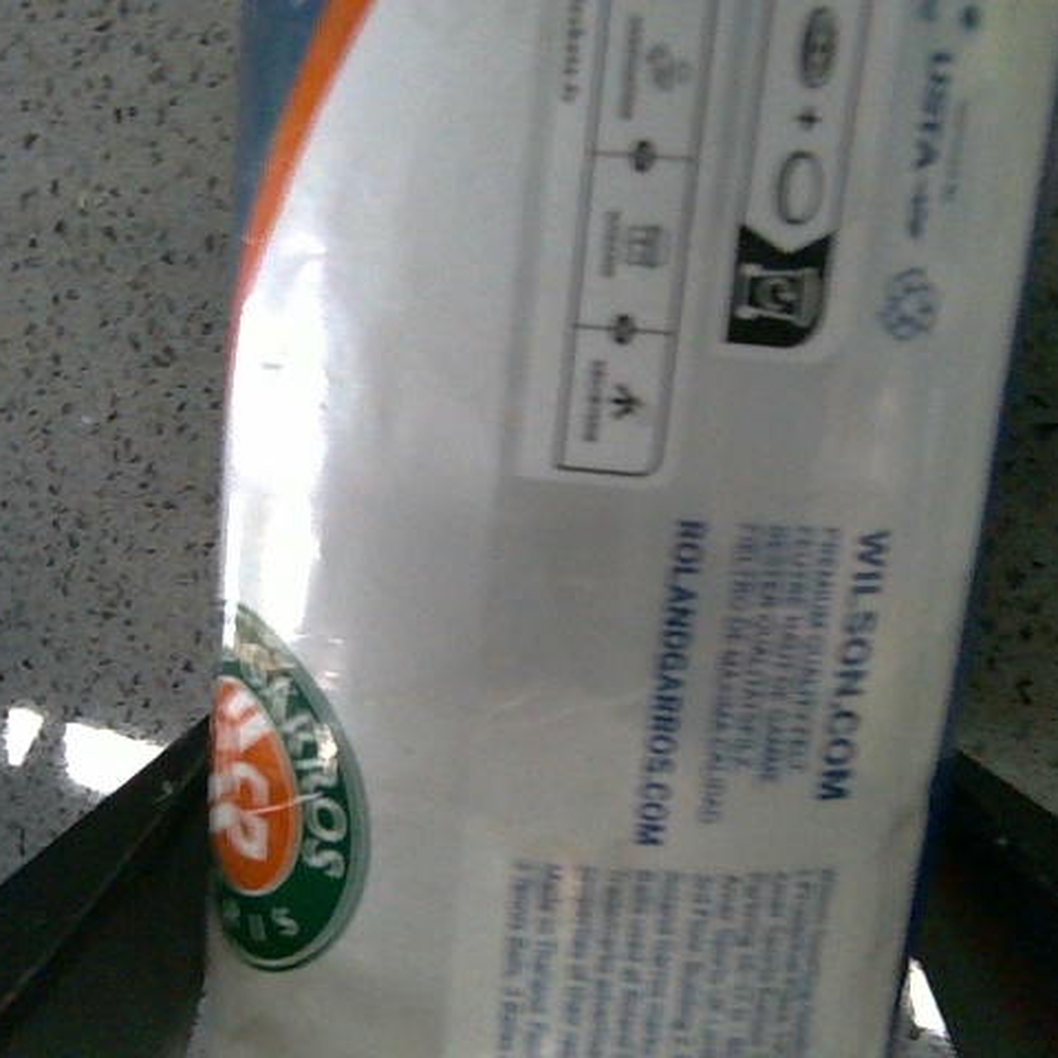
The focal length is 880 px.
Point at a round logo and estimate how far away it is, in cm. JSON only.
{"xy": [289, 816], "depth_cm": 7.3}
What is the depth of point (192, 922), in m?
0.083
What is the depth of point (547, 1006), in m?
0.066
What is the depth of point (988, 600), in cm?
11.5
